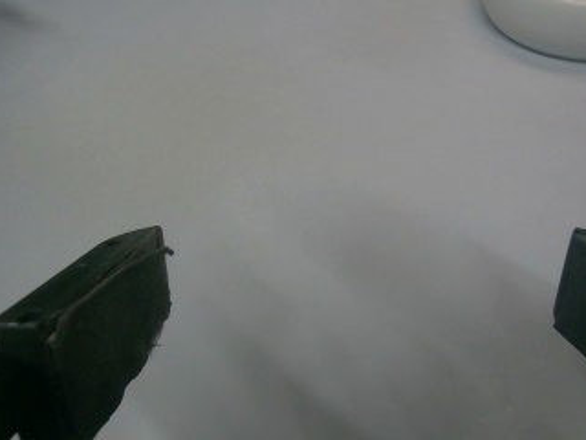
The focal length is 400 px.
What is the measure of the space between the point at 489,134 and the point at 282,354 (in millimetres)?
131

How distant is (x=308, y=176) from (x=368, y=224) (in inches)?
1.49

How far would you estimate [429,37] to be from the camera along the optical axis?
0.228m

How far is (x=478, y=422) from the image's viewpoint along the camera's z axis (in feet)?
0.360

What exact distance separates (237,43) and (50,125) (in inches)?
4.77

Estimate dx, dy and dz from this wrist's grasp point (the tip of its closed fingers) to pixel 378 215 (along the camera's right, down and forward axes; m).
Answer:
(0.018, -0.008, 0.047)

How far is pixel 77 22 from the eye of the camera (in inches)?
12.41

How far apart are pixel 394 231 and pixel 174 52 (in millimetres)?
197

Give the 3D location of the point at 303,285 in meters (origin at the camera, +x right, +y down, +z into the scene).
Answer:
(0.004, 0.024, 0.147)

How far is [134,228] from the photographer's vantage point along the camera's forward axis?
179 millimetres

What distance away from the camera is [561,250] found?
135 millimetres

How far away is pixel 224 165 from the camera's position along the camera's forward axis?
0.192 metres

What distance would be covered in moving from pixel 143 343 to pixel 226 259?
8.1cm

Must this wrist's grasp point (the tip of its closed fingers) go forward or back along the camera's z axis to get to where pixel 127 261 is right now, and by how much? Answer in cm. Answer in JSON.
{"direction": "back", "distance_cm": 3.4}

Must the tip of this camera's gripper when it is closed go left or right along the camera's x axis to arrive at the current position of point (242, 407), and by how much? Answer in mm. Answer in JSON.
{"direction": "left", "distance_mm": 32}

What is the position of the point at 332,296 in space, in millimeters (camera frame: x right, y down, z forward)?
(14, 27, 142)

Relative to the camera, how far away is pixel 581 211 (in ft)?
0.468

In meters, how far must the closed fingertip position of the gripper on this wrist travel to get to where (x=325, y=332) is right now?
0.039

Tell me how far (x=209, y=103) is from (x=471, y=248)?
158 millimetres

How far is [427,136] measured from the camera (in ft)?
0.592

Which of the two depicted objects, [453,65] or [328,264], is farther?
[453,65]

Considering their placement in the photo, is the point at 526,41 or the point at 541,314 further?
the point at 526,41

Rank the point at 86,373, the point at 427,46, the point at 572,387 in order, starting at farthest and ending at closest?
1. the point at 427,46
2. the point at 572,387
3. the point at 86,373

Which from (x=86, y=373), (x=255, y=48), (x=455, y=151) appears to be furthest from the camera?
(x=255, y=48)

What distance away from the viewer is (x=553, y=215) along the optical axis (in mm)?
144

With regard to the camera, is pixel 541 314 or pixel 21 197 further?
pixel 21 197

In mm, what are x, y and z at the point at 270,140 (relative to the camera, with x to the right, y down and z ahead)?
(-11, -39, 197)
